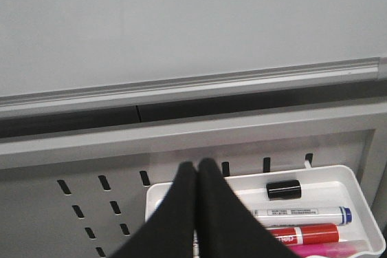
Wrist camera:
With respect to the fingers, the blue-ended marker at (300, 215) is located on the right.
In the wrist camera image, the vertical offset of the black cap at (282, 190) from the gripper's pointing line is 5 in down.
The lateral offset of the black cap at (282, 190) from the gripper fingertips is 3 in right.
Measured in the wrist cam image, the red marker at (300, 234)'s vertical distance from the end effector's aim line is 6 in down.
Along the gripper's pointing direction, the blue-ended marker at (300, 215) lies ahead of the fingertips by 6 in.
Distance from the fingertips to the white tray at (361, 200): 10 in.
